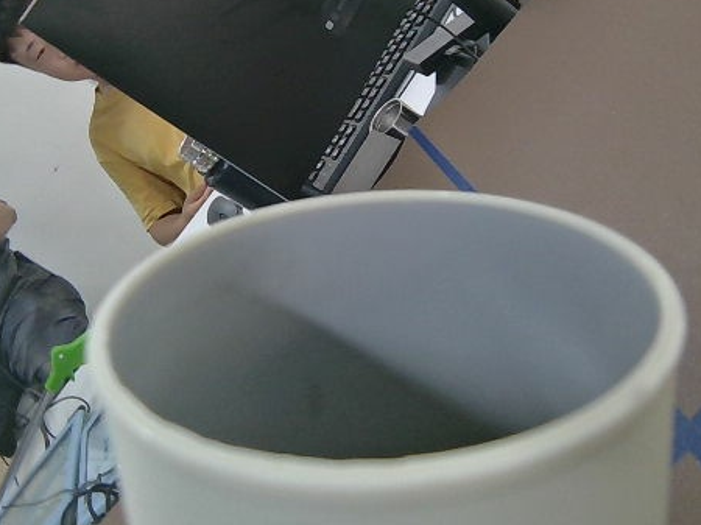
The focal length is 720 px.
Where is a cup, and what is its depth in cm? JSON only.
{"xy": [369, 365], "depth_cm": 16.0}
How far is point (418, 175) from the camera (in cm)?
65.8
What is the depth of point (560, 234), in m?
0.135
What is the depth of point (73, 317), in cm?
169.4
